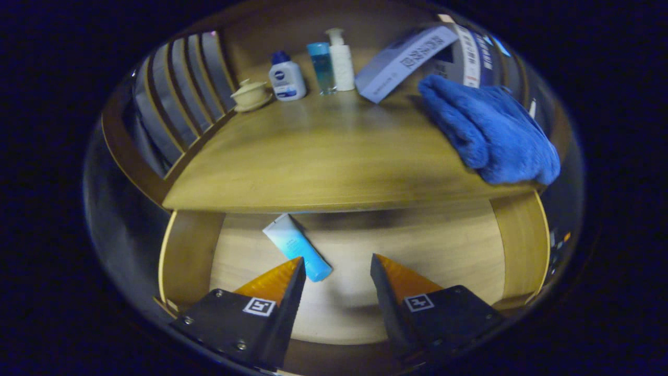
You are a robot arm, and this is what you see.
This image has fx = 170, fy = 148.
Along the optical axis, the tube at (297, 246) lies beyond point (416, 195) by 7.5 cm.
Along the optical axis, point (354, 213) lies beyond the countertop at (323, 156) by 8.7 cm.
Along the optical axis, point (250, 103) lies beyond point (391, 110) by 5.6 cm.
The camera's distance to point (207, 258) comes out to 19.9 cm.
Measured from the camera, point (319, 113) is 21.9 cm away.
Point (482, 219) is at a depth of 19.8 cm.
